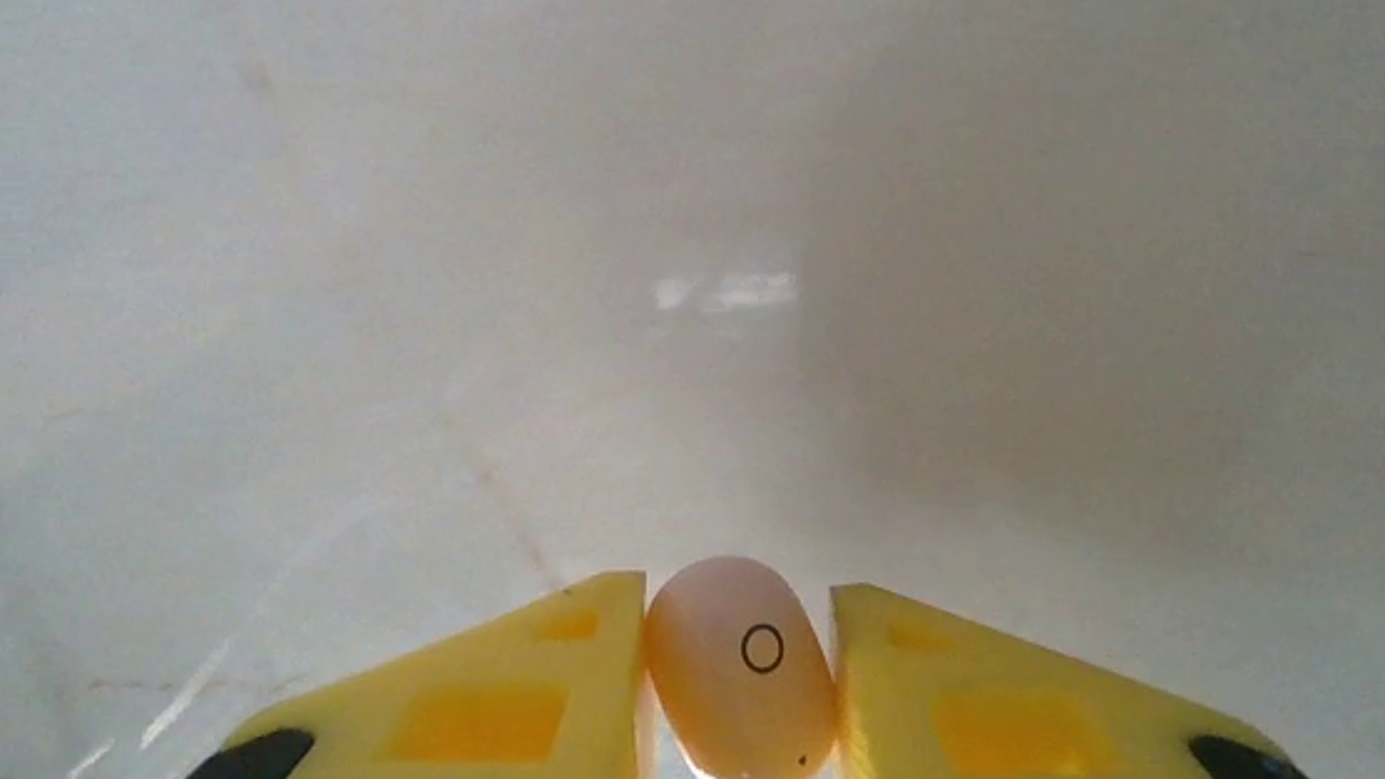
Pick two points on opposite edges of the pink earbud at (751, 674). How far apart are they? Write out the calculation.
Real size ≈ 1.4 cm
Edge pixels: (664, 715), (818, 644)
Apparent size = √((818 − 664)² + (715 − 644)²) = 170 px
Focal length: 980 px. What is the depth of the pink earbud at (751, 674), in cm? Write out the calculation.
Distance from the camera = focal length × real size ÷ apparent size = 980 × 1.4 ÷ 170 = 8.1 cm
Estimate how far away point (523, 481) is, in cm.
12.8
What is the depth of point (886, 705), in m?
0.068
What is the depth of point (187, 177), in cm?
12.5
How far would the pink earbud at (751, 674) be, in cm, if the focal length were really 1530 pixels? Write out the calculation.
Distance from the camera = focal length × real size ÷ apparent size = 1530 × 1.4 ÷ 170 = 12.6 cm
